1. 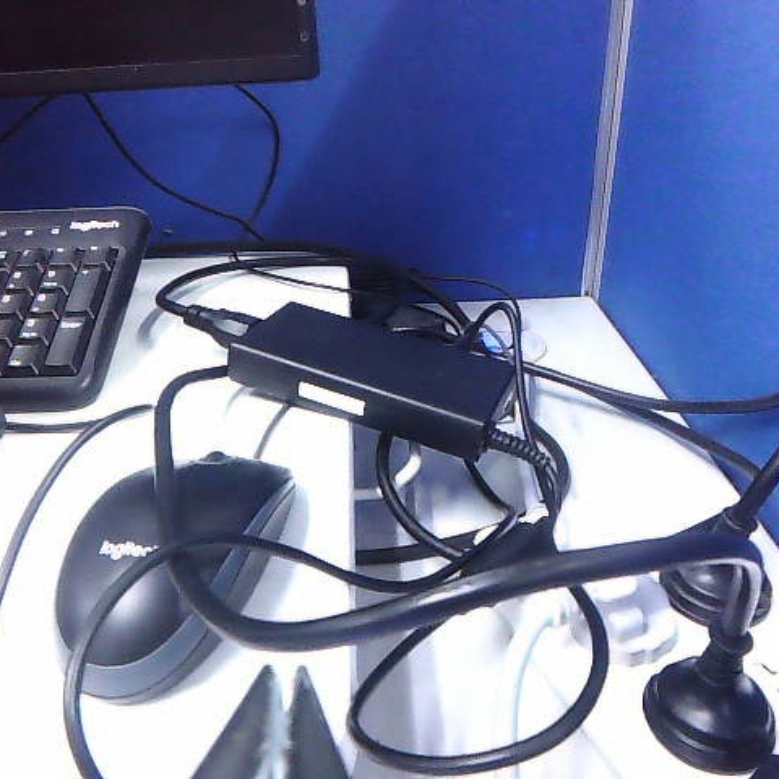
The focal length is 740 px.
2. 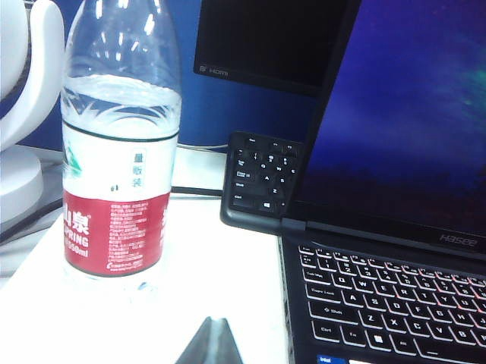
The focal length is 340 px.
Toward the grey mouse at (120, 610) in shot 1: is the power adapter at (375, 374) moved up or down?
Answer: down
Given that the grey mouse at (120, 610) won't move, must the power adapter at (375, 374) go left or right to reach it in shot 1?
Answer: left
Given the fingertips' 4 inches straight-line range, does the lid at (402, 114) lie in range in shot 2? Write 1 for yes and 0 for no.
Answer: 0
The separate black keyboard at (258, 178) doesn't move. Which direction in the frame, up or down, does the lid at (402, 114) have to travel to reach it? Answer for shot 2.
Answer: down
